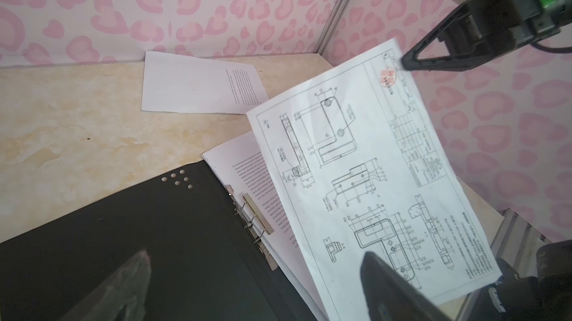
Operator: Which direction, right or left, in the camera's frame, would you tell someone to slide the gripper so it sits level with the technical drawing near <419, 210> side to side?
Robot: right
Operator: When passing the metal spine clip near <249, 221> over to the technical drawing near <419, 210>, does the object travel rightward in the photo?
Robot: yes
